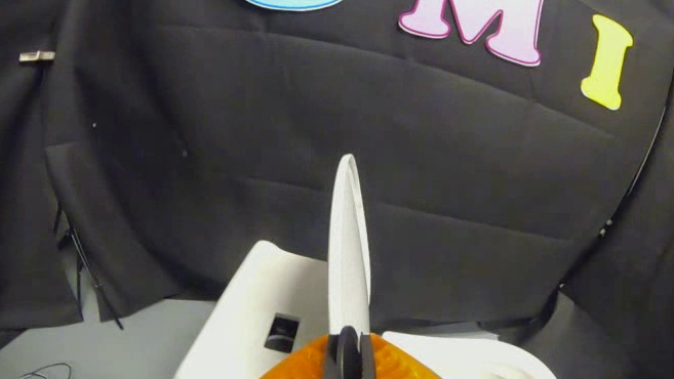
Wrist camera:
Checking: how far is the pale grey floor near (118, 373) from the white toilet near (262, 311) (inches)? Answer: 33.6
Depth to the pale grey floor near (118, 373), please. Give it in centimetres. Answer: 72.6
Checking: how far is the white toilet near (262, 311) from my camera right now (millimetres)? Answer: 426
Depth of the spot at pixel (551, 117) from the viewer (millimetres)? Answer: 717
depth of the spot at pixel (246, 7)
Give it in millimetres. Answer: 661
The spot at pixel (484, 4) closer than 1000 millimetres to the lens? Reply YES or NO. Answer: YES
